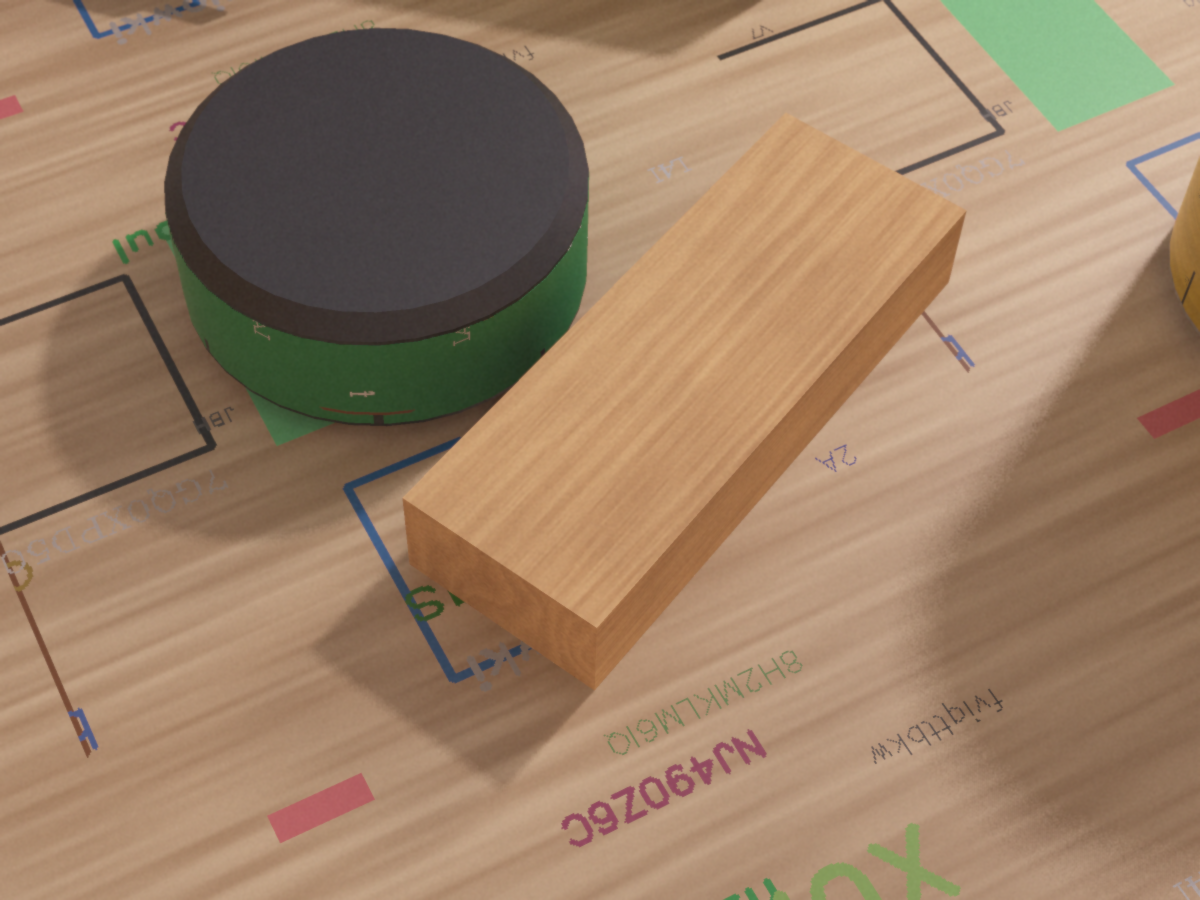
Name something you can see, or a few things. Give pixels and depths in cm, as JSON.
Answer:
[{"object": "block", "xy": [681, 397], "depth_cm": 38.8}]

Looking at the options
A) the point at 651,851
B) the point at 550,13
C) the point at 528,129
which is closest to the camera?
the point at 651,851

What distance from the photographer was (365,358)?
0.388m

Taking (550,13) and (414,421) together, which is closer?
(414,421)

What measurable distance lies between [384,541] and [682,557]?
0.059 meters

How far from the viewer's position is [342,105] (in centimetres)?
41.4

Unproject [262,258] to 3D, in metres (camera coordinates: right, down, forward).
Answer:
(-0.065, -0.037, 0.390)

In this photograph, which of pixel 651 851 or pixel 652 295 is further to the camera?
pixel 652 295

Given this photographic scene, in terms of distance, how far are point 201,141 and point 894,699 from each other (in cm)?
17.5

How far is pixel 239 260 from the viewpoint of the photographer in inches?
15.36

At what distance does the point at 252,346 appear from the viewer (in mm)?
396

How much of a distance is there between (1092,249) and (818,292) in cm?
7.5

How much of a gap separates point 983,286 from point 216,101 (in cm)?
16.5

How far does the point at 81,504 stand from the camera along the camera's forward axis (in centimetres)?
39.9

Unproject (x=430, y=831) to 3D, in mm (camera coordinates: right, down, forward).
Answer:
(-30, 68, 361)

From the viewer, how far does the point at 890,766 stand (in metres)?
0.370

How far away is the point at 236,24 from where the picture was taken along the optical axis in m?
0.477

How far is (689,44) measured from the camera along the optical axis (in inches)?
18.77
